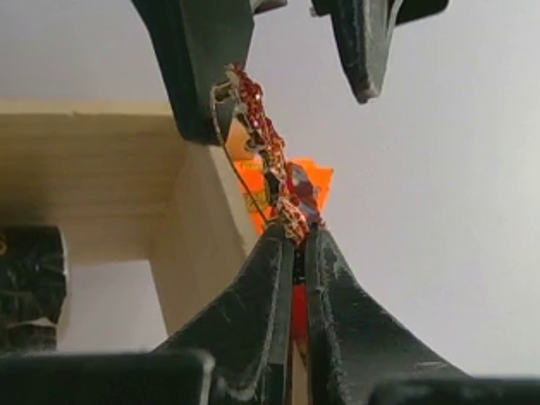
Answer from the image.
How far apart, point to point, are point (x=441, y=262) and point (x=386, y=262)?
(1) 0.135 m (2) 0.061 m (3) 0.091 m
(3) 0.091 m
How far apart, point to point, are point (x=122, y=126) and point (x=241, y=367)?
(1) 0.449 m (2) 0.213 m (3) 0.947 m (4) 1.997 m
(1) 0.449 m
How far apart, point to point, are point (x=380, y=47) and point (x=327, y=154)?
(1) 1.266 m (2) 0.604 m (3) 0.288 m
(2) 0.604 m
Could you estimate how far point (x=380, y=47) is from the camera?
(1) 0.560 m (2) 0.151 m (3) 0.291 m (4) 0.078 m
(2) 0.151 m
Estimate the camera's range to point (x=441, y=262).
(1) 0.885 m (2) 1.301 m
(1) 0.885 m
